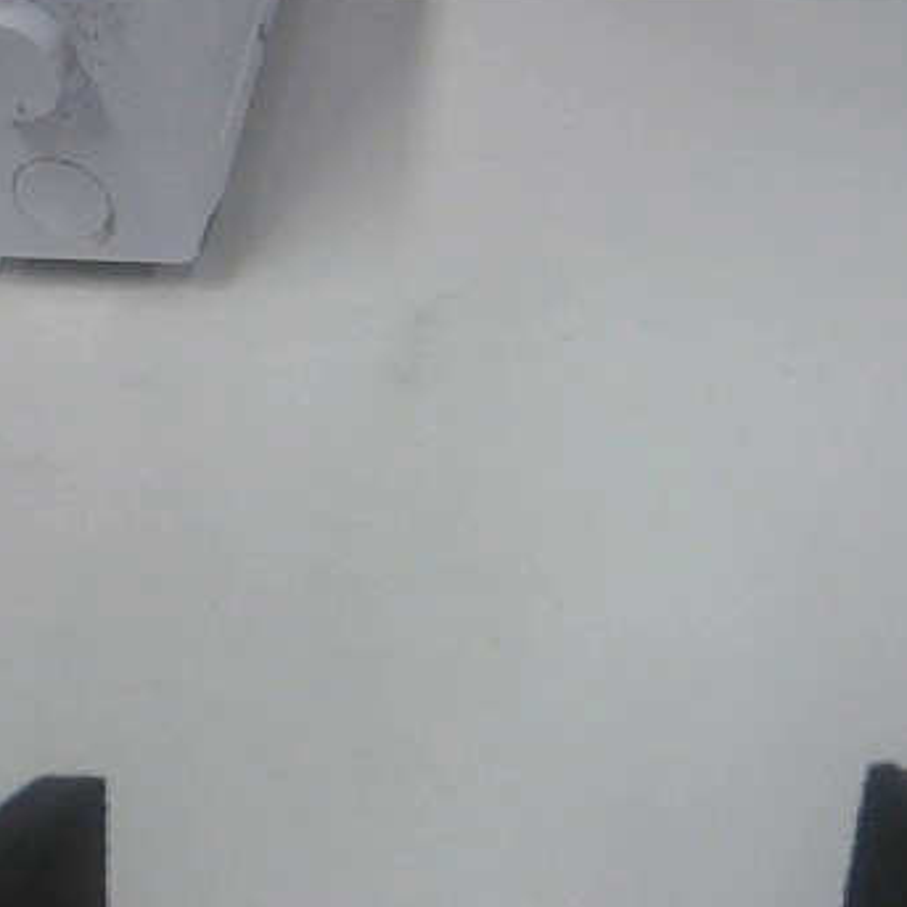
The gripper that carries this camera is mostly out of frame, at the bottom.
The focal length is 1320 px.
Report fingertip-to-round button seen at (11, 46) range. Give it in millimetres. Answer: 390
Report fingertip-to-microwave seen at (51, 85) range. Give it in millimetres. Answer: 392
